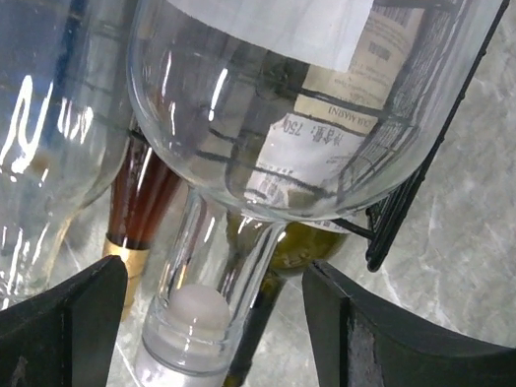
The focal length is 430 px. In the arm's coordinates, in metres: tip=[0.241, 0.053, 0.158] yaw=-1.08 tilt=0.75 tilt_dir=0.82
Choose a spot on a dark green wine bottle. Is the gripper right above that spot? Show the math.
Dark green wine bottle: at (310, 241)
Going straight down, the gripper lands at: (213, 271)
Offset right in the image ≈ 0.024 m
Offset up in the image ≈ -0.007 m, ignoring height (the point only appears above the landing spot because of the viewpoint)
Image right, in the arm's axes = (cos(yaw), sin(yaw)) = (cos(-1.08), sin(-1.08)) = (0.471, -0.882)
Image up, in the arm's axes = (-sin(yaw), cos(yaw)) = (0.882, 0.471)
Move = offset right × image right + offset up × image up = 0.024 × (0.471, -0.882) + (-0.007) × (0.882, 0.471) = (0.005, -0.024) m
Target = tip + move = (0.241, 0.053) + (0.005, -0.024) = (0.246, 0.029) m
Length of the move = √(0.005² + (-0.024)²) = 0.025 m
Lined up (within 0.02 m)? 0.025 ≥ 0.02, so no
